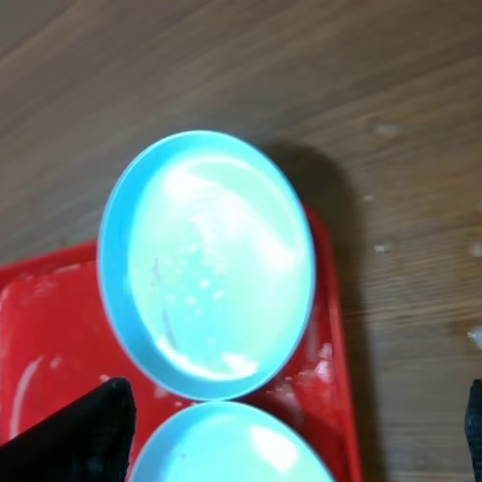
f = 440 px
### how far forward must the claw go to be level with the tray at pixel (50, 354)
~25 centimetres

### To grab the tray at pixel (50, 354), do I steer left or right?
Left

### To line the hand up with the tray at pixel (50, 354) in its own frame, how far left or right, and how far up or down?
24 centimetres left; 20 centimetres down

